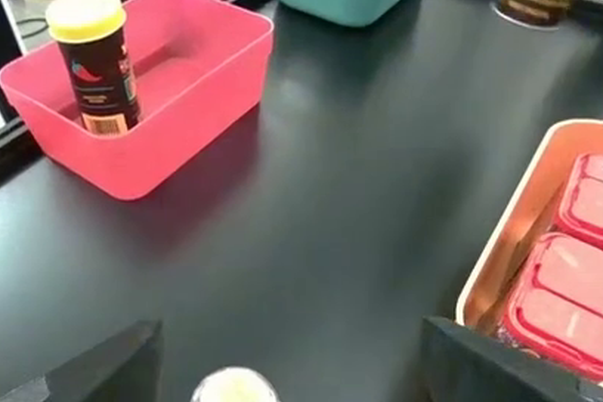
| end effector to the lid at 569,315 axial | 0.084 m |
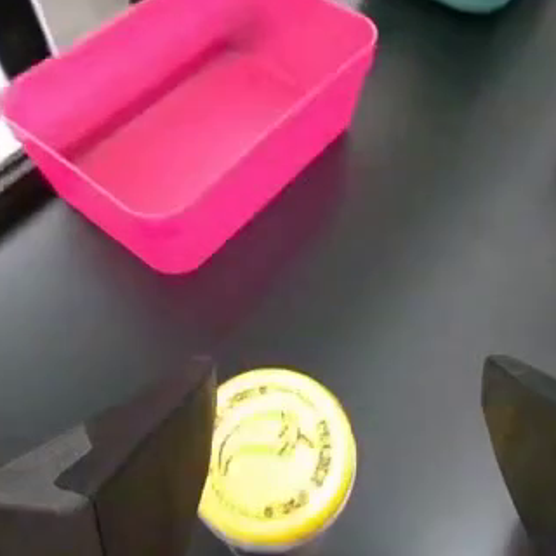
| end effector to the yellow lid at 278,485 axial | 0.029 m |
